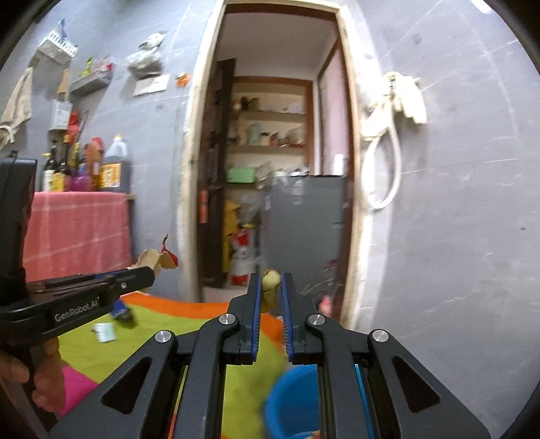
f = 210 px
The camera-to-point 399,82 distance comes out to 19 inches.
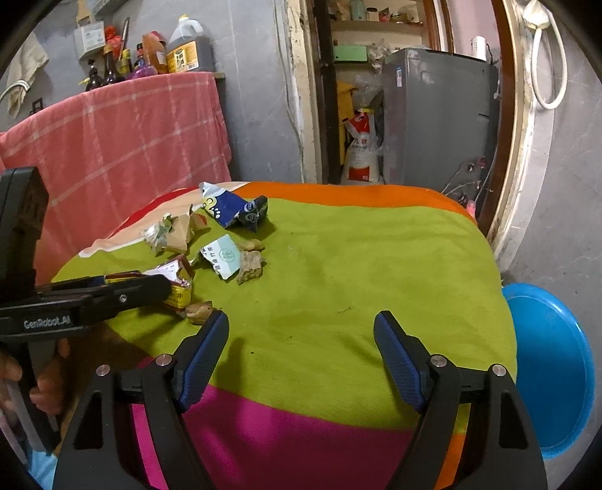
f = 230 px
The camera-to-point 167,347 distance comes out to 5 inches.
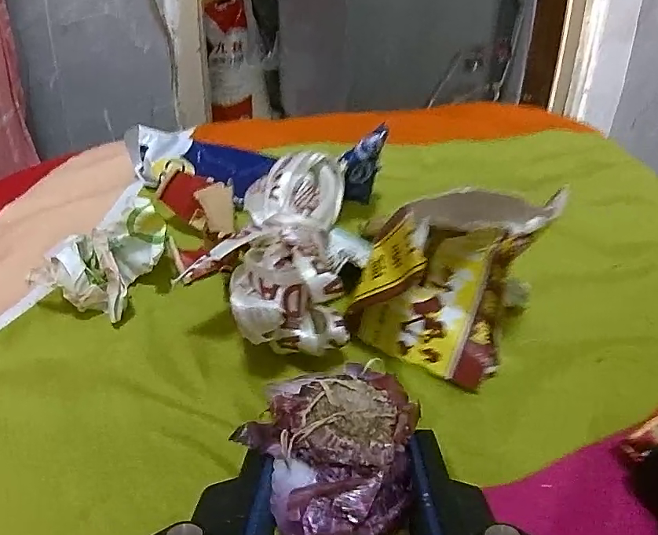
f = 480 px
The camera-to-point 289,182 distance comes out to 7 inches.
